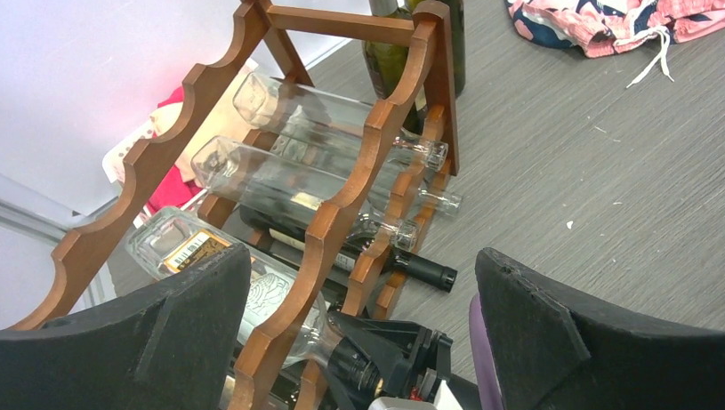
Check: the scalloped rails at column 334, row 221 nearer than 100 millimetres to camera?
No.
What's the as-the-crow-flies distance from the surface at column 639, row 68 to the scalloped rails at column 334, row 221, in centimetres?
55
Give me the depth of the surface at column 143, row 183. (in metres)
0.36
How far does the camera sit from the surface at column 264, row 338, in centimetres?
24
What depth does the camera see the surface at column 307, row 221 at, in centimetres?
40
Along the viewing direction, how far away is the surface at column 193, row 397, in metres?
0.10
